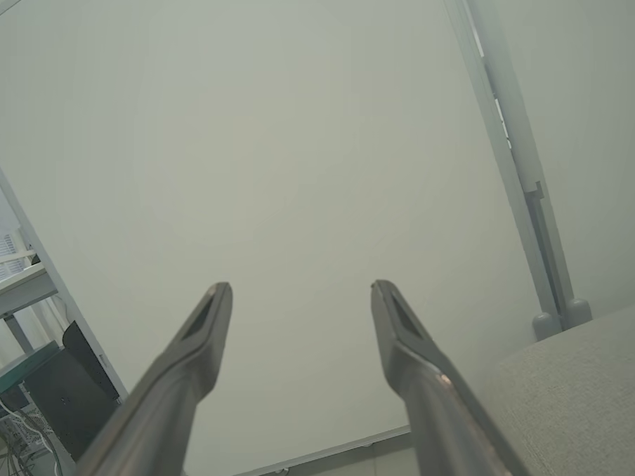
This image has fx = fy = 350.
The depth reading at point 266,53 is 61.8 cm.
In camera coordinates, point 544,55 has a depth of 61.7 cm.
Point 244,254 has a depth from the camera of 70.7 cm.
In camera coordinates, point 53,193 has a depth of 68.6 cm.
